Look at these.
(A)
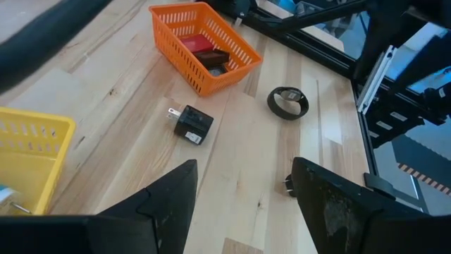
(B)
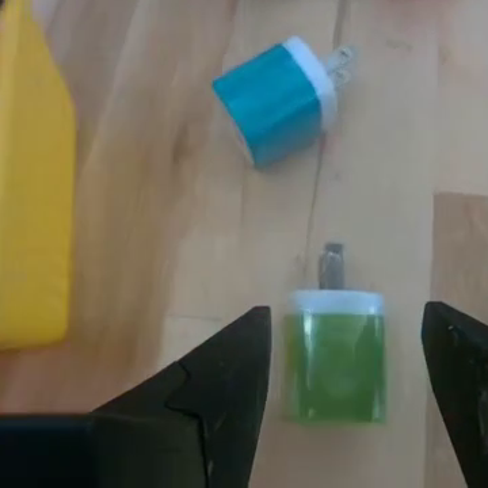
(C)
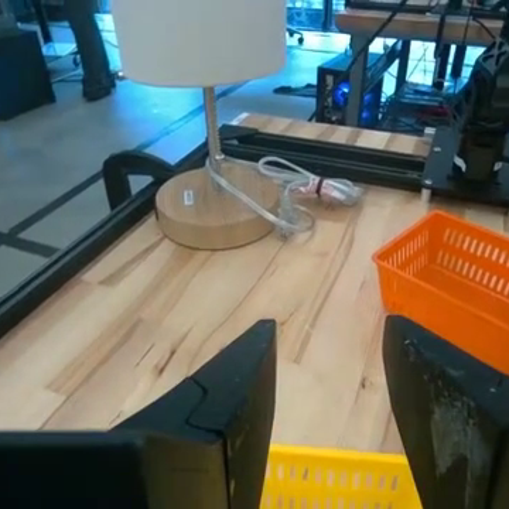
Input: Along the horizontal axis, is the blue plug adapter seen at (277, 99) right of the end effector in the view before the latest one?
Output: No.
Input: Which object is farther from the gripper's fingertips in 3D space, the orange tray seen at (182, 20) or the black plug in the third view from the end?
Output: The orange tray.
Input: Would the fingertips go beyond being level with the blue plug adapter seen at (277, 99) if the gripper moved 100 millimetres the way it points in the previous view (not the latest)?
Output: Yes.
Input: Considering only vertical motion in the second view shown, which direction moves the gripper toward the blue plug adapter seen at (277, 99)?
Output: Up.
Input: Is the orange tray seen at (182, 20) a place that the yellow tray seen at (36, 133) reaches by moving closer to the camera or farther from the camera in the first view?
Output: Farther.
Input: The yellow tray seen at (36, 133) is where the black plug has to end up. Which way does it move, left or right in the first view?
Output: Left.
